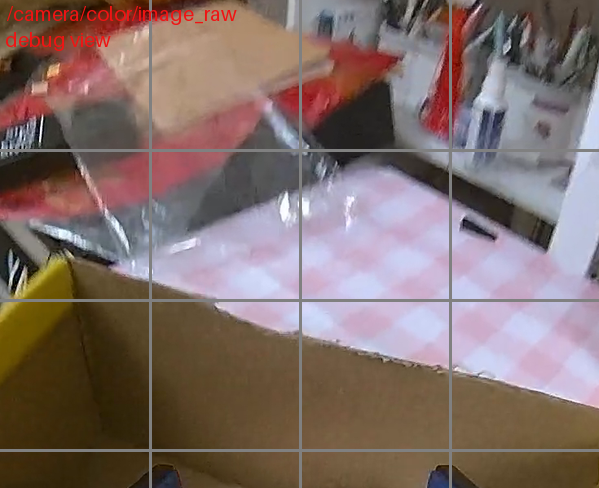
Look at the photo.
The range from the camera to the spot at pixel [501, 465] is 8.3 inches.
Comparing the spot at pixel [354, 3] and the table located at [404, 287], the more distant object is the spot at pixel [354, 3].
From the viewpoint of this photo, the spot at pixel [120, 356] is 10.2 inches away.
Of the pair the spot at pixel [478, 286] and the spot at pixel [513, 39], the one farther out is the spot at pixel [513, 39].
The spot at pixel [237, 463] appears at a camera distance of 10.6 inches.
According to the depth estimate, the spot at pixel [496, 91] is 22.1 inches from the camera.
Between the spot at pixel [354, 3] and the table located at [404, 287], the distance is 17.8 inches.
